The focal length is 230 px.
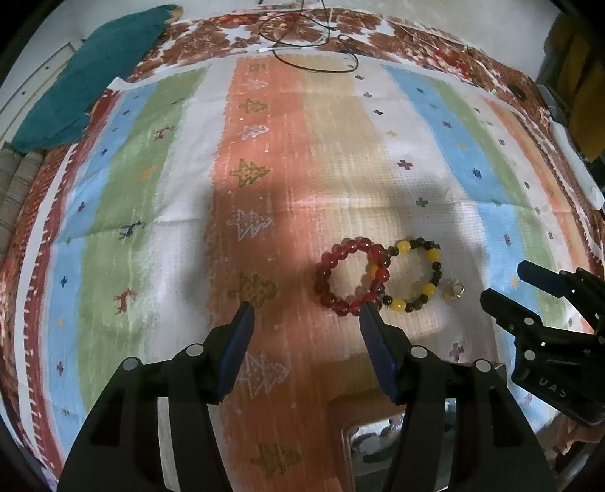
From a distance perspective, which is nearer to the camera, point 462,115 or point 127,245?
point 127,245

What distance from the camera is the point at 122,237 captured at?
201 millimetres

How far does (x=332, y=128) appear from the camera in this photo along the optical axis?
0.912 ft

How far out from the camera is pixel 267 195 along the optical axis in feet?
0.758

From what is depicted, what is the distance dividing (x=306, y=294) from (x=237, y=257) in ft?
0.229

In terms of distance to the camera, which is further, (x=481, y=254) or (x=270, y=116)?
(x=270, y=116)

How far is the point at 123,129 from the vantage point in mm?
271

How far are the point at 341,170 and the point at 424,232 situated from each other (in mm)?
115

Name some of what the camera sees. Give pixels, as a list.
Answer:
- black cable [314,68]
- red bead bracelet [321,278]
- teal cloth [94,75]
- mirror [351,405]
- yellow-and-dark bead bracelet [434,254]

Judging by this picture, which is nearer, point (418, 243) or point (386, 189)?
point (418, 243)

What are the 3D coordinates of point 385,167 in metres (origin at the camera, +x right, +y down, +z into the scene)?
(0.097, -0.100, 0.259)

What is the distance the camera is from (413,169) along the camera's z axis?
0.261 metres

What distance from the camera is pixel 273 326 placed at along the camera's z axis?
0.182 m

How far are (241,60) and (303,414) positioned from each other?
1.890 ft

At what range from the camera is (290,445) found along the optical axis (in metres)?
0.140

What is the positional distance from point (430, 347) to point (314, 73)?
0.453 m

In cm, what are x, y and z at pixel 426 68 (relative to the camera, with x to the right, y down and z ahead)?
(32.8, -49.5, 42.5)

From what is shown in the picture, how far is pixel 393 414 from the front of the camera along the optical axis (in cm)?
10.7
